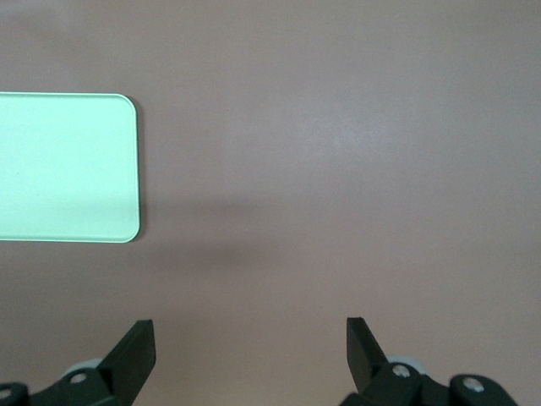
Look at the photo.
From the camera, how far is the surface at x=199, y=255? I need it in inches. 23.9 inches
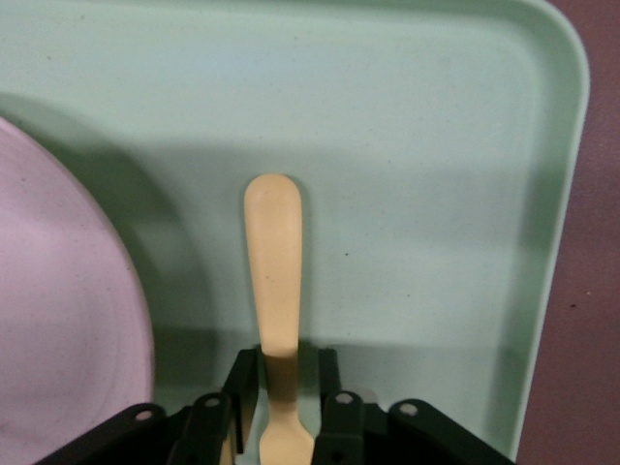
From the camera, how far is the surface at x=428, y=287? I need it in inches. 6.0 inches
